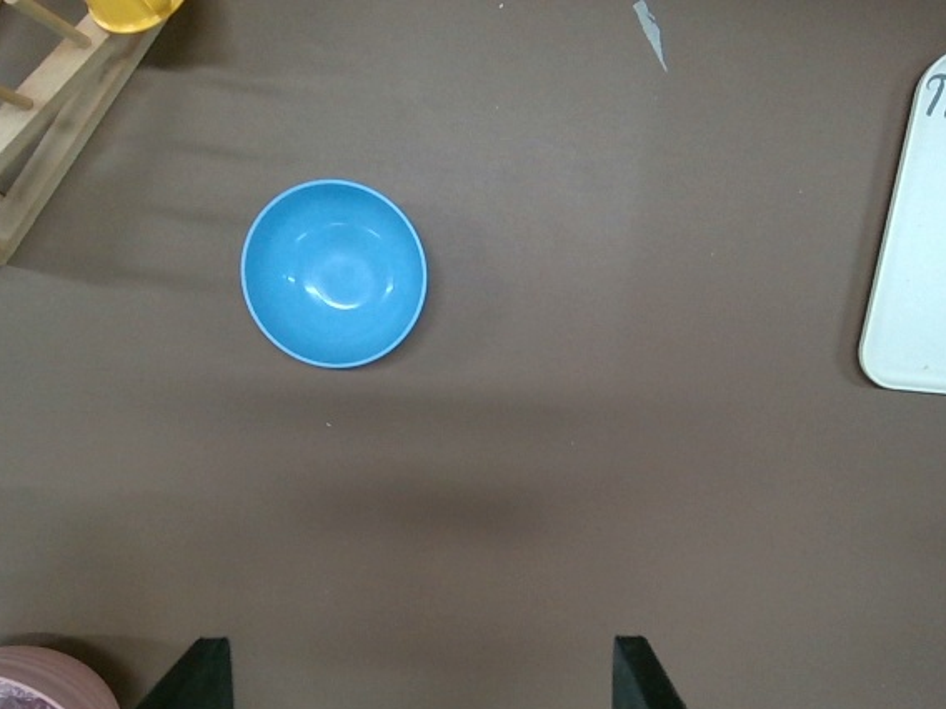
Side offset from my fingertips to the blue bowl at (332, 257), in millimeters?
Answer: left: 94
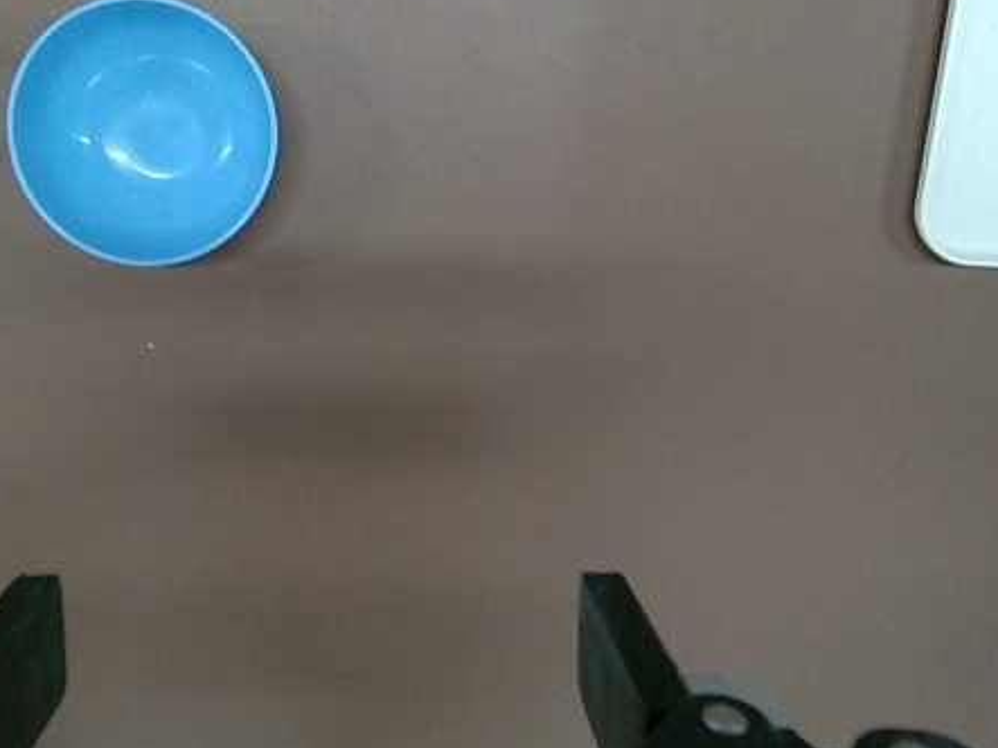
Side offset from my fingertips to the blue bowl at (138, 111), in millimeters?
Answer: left: 120
